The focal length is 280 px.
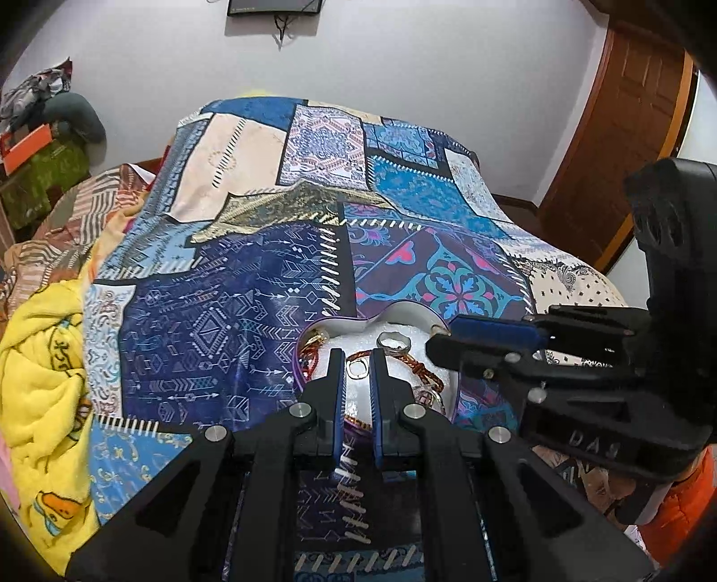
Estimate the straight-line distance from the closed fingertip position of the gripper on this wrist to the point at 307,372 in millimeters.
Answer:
36

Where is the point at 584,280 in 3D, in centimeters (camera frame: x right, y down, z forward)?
(32.7, -1.1, 30.2)

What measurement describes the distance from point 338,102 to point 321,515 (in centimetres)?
145.0

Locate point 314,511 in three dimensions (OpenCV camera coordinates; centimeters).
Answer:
(-2.5, 12.2, 11.3)

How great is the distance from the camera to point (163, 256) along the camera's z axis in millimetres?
222

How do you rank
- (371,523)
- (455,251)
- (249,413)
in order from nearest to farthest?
(371,523)
(249,413)
(455,251)

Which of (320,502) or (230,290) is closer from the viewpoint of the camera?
(320,502)

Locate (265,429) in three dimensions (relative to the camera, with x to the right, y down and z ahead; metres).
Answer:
(-0.028, 0.042, 0.070)

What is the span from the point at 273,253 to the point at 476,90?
1616 millimetres

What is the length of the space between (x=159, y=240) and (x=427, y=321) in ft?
0.922

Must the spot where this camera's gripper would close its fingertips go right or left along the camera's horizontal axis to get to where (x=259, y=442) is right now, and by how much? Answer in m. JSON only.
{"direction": "left", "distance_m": 0.028}

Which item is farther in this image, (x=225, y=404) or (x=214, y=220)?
(x=214, y=220)

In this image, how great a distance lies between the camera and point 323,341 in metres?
0.163

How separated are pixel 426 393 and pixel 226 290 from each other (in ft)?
0.501

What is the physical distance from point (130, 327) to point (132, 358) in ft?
0.095

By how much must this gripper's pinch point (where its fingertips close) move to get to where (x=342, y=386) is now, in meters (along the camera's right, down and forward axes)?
(-0.006, 0.001, -0.035)

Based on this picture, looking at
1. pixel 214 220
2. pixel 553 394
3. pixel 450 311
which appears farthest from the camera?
pixel 214 220

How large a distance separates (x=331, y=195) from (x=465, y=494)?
34.4cm

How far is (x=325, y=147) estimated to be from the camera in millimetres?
518

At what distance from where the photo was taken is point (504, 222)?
21.00 inches

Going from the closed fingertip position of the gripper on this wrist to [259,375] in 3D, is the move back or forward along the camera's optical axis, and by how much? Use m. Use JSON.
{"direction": "forward", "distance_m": 0.025}

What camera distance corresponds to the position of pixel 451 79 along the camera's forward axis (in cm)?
109.6

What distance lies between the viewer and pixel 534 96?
118.1 cm

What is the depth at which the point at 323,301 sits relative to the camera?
0.201 meters

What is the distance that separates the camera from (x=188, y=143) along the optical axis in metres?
0.376

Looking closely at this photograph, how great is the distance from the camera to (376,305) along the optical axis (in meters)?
0.210

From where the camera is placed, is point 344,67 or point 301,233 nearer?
point 301,233
